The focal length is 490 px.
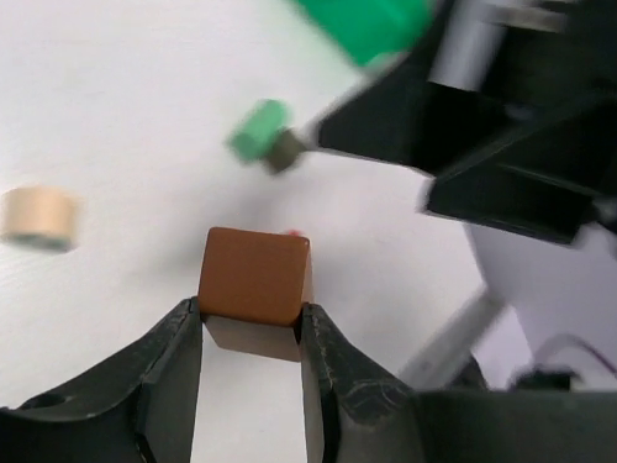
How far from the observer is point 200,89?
0.411m

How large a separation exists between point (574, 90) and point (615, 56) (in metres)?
0.021

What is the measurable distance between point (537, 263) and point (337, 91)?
439 mm

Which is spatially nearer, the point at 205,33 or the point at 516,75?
the point at 516,75

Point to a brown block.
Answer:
(254, 277)

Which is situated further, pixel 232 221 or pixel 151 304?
pixel 232 221

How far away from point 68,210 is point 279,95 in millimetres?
256

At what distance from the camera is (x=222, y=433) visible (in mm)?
84

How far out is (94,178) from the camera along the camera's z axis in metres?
0.323

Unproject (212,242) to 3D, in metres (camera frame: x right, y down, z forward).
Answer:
(-0.028, 0.003, 0.141)

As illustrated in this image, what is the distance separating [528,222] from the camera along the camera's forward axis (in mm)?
210

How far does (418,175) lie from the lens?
0.654 meters

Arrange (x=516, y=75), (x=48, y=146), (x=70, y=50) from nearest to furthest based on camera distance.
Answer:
(x=516, y=75)
(x=48, y=146)
(x=70, y=50)

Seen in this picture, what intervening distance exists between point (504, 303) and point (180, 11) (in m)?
0.625

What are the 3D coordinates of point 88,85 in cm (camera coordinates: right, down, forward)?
(-15.5, -10.3, 33.4)

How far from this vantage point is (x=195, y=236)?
0.374 metres

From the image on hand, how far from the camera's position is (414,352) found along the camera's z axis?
22.02 inches

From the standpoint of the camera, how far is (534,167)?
0.200 metres
